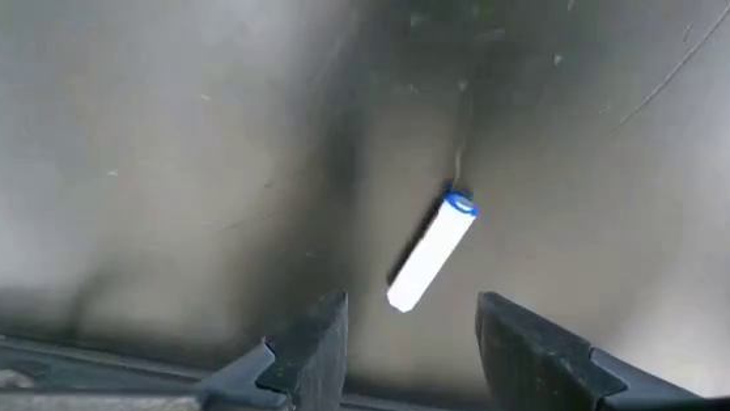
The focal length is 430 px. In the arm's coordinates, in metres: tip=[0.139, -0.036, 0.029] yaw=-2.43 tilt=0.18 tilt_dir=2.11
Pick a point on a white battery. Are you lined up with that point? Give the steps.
White battery: pixel (457, 214)
Going straight down, the gripper lands at: (406, 236)
Gap right in the picture ≈ 0.016 m
Gap up in the picture ≈ 0.010 m
Picture right, in the arm's axes = (cos(yaw), sin(yaw)) = (cos(-2.43), sin(-2.43)) = (-0.757, -0.653)
Picture up, in the arm's axes = (-sin(yaw), cos(yaw)) = (0.653, -0.757)
Move = gap right * picture right + gap up * picture up = 0.016 * (-0.757, -0.653) + 0.010 * (0.653, -0.757) = (-0.006, -0.018) m
Goal = tip + move = (0.139, -0.036) + (-0.006, -0.018) = (0.133, -0.054) m
Distance to move = sqrt((-0.006)^2 + (-0.018)^2) = 0.019 m
Lined up (within 0.02 m)? 0.019 < 0.02, so yes
